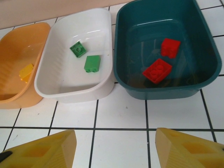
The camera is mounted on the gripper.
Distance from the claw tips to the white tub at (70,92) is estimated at 0.168 metres.
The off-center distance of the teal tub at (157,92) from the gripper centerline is 0.067 metres right.
